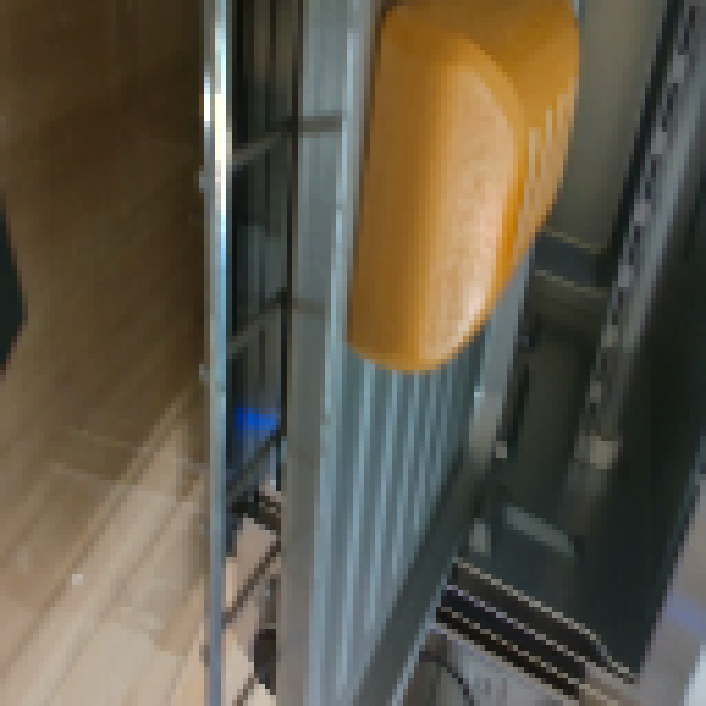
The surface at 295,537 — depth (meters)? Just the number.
0.152
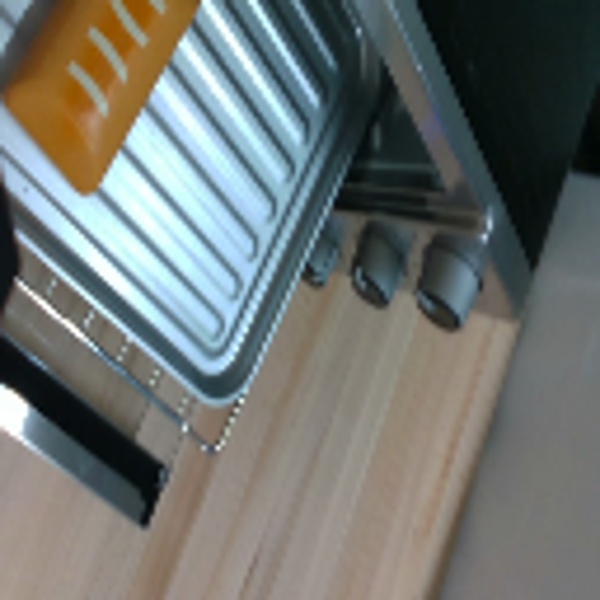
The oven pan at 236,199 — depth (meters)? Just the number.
0.355
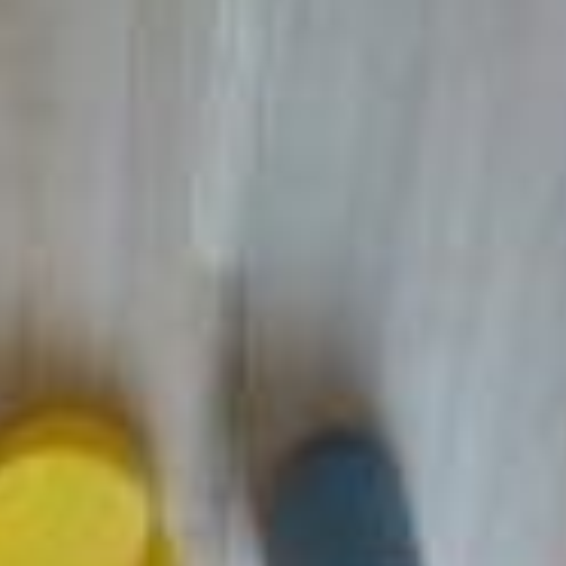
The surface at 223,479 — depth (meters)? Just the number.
0.549
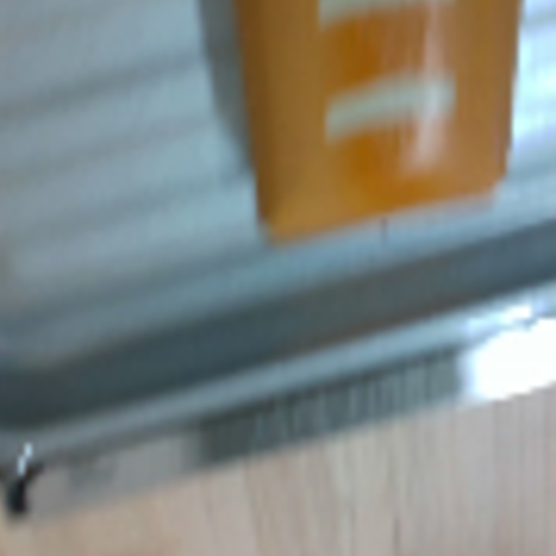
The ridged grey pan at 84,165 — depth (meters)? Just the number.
0.169
